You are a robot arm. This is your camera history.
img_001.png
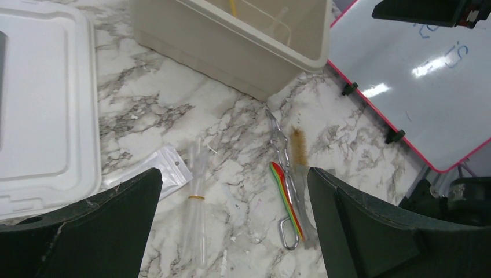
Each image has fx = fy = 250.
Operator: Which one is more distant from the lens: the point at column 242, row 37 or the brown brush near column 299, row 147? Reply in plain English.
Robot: Between the point at column 242, row 37 and the brown brush near column 299, row 147, the one lying at greater depth is the brown brush near column 299, row 147.
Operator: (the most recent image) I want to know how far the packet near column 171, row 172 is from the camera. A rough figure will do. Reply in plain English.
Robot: The estimated depth of the packet near column 171, row 172 from the camera is 336 millimetres.
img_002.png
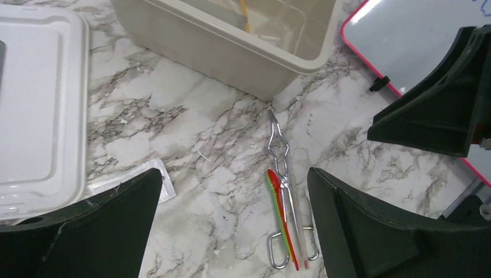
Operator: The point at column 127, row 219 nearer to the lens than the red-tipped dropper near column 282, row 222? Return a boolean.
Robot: True
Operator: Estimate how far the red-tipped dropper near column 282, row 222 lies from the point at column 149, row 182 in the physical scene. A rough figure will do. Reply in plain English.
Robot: From the point at column 149, row 182 to the red-tipped dropper near column 282, row 222 it is 272 millimetres.
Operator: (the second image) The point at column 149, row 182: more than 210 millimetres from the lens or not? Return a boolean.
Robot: False
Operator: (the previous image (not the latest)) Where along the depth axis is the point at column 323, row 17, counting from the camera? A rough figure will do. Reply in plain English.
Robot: The point at column 323, row 17 has a depth from the camera of 397 millimetres.
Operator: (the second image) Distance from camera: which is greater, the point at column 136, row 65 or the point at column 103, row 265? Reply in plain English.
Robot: Of the point at column 136, row 65 and the point at column 103, row 265, the one farther from the camera is the point at column 136, row 65.
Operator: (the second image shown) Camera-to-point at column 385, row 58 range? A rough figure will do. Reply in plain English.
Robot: From where the picture was taken, the point at column 385, row 58 is about 460 millimetres away.
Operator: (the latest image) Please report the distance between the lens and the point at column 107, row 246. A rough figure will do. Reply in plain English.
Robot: The image puts the point at column 107, row 246 at a depth of 89 millimetres.
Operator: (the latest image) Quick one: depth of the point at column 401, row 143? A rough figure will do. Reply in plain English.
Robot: The distance between the camera and the point at column 401, row 143 comes out to 241 millimetres.
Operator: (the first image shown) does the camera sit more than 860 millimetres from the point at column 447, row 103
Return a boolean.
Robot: False
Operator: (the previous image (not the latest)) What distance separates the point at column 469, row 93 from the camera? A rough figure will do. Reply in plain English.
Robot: Along the camera's viewing axis, the point at column 469, row 93 is 520 millimetres out.
